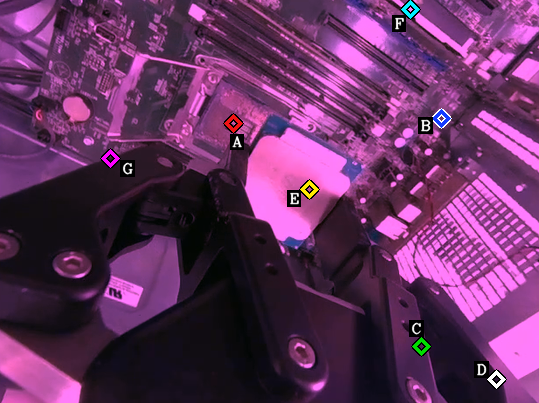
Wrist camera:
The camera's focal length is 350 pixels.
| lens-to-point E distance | 5.7 inches |
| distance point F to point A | 5.6 inches |
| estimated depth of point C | 3.2 inches |
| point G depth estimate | 3.6 inches |
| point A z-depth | 10.6 inches |
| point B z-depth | 10.6 inches |
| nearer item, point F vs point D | point D |
